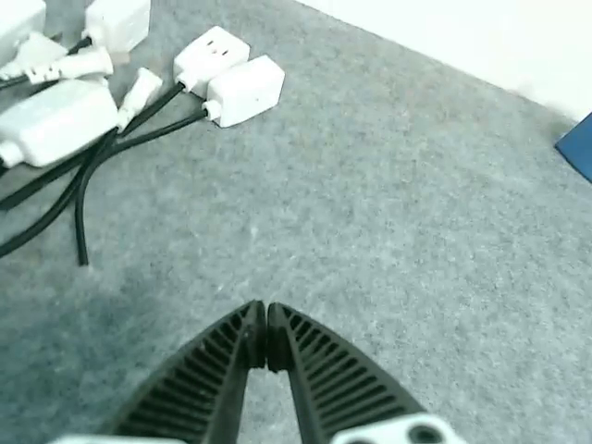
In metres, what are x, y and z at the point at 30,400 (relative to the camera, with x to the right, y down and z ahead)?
(-0.099, 0.064, 0.149)

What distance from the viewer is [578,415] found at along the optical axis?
0.229 meters

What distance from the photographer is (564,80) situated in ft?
1.313

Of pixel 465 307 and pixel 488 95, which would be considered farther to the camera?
pixel 488 95

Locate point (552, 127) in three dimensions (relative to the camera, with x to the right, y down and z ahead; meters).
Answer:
(0.225, -0.088, 0.384)

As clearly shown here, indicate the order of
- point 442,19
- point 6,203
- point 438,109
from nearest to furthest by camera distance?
point 6,203 < point 438,109 < point 442,19

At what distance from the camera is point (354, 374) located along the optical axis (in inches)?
3.58

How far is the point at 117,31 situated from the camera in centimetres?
25.5

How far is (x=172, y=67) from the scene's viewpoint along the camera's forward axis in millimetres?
256

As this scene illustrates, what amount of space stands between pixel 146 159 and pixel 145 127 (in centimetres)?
2.3

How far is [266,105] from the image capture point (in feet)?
0.859

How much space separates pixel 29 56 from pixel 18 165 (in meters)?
0.073

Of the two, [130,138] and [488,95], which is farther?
[488,95]

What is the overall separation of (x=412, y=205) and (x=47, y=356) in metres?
0.207

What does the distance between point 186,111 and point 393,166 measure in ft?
0.447

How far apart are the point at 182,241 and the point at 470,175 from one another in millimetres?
211

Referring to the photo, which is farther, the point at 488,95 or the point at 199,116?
the point at 488,95

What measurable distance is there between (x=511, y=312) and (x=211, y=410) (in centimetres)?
21.9

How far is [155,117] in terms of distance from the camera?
0.232 m

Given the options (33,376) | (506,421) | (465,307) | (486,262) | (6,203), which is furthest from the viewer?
(486,262)

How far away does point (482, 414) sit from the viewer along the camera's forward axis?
0.209 metres

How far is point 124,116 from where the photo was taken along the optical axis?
8.76 inches

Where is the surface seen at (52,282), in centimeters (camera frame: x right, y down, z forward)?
(-10.4, 2.4, 17.1)
